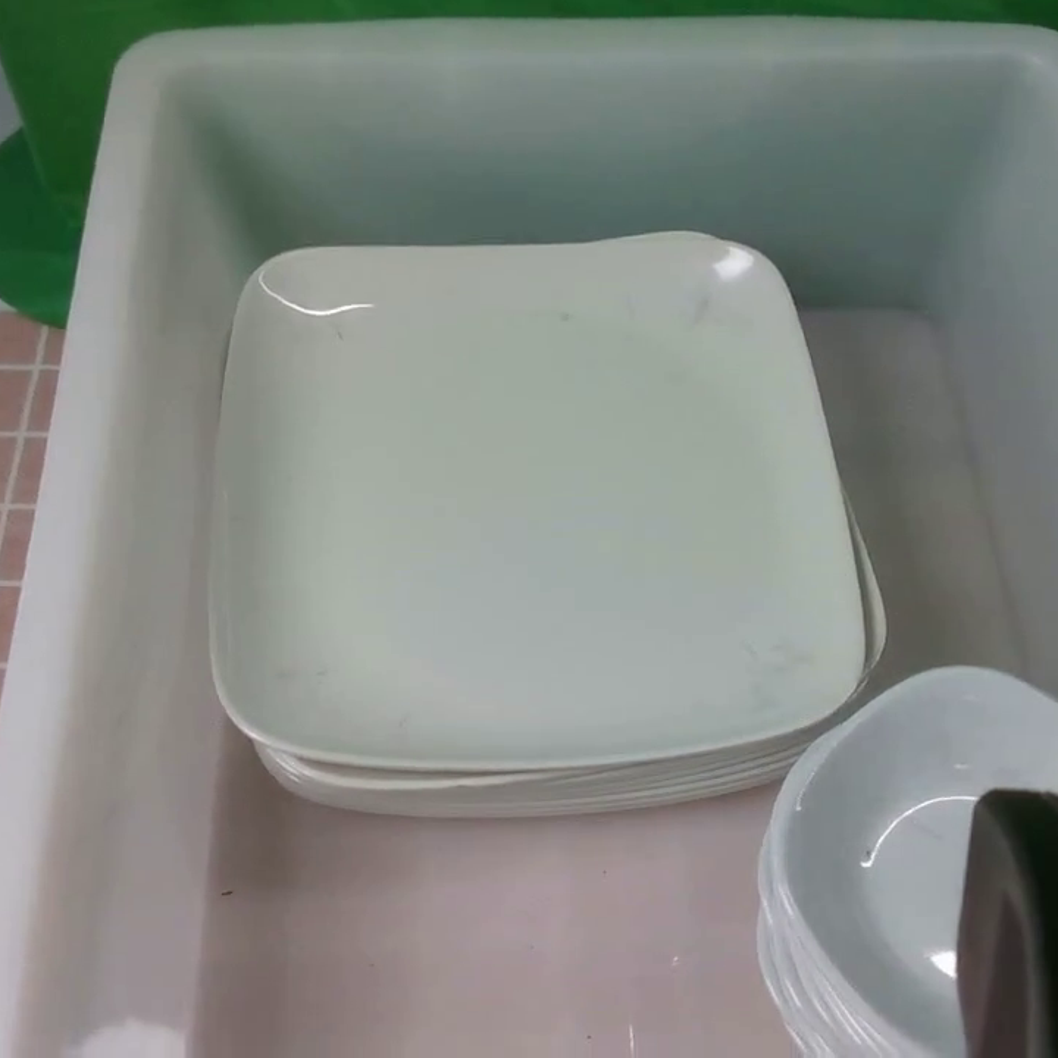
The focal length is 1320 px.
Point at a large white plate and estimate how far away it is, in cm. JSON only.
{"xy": [531, 501], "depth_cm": 53.8}
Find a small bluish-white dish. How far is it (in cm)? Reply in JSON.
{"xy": [883, 822], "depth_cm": 44.9}
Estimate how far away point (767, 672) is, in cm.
48.6
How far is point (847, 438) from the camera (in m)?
0.63
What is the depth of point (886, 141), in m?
0.58
